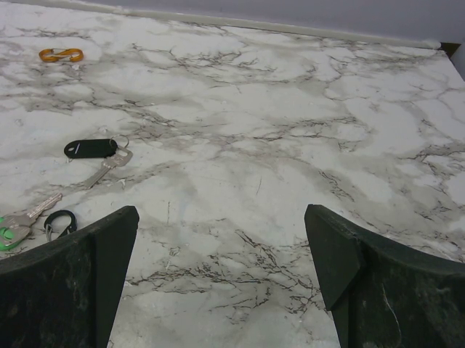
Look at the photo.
Question: If the robot turned its wrist camera as little as possible so that the black-tagged key near (x=91, y=148) ended up dead centre, would it turn left or right?
Answer: Left.

Question: Which half of a non-mirrored copy of this photo contains the black clip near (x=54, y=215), left or right?
Answer: Left.

Question: To look directly at the black clip, should a person sharing the camera's viewpoint turn right or left?
Answer: Left.

